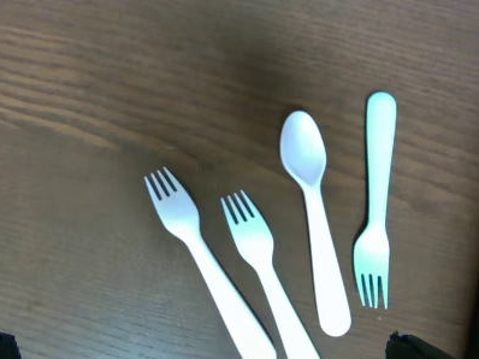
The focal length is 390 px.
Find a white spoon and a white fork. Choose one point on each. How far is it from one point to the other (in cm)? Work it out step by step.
White spoon: pixel (305, 157), depth: about 29.1 cm
White fork: pixel (371, 247), depth: about 27.9 cm
Offset across the image: about 8.0 cm
Depth offset = 29.1 - 27.9 = 1.2 cm
Total distance = sqrt(offset across the image^2 + depth offset^2) = sqrt(8.0^2 + 1.2^2) = 8.1 cm
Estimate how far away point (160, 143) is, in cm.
29.1
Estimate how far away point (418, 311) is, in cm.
27.7
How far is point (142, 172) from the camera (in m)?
0.288
